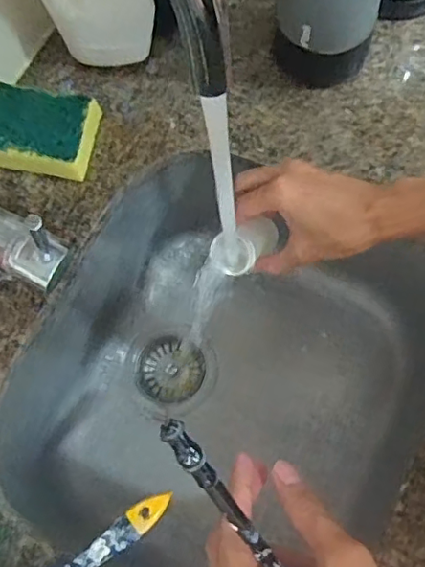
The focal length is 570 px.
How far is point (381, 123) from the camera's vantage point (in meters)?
0.550

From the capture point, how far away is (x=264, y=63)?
0.578 metres

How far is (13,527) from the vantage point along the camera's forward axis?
451mm

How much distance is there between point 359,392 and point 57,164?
411 millimetres

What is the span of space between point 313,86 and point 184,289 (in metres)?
0.299

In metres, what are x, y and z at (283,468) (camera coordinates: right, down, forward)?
(0.038, 0.099, 0.298)

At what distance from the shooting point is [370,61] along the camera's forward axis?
1.884 ft

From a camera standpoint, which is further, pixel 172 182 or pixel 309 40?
pixel 172 182

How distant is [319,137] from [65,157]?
236 millimetres

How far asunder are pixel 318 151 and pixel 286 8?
125mm

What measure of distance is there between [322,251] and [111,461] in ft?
1.190

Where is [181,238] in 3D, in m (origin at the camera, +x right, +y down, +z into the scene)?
(-0.039, -0.056, 0.734)

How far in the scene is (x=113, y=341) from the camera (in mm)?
714

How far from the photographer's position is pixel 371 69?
570mm

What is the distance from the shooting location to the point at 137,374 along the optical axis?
2.329ft

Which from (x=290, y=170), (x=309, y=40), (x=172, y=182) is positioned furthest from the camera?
(x=172, y=182)

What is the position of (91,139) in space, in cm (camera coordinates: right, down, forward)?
(-11.2, -13.3, 54.8)

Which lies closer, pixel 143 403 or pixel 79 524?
pixel 79 524

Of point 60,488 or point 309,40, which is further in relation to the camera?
point 60,488

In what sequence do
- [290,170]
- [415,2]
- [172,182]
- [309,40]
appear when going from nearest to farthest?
[290,170] → [309,40] → [415,2] → [172,182]

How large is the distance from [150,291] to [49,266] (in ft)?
0.961

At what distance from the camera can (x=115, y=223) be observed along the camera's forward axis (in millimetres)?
633

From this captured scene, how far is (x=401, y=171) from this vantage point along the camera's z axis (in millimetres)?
531
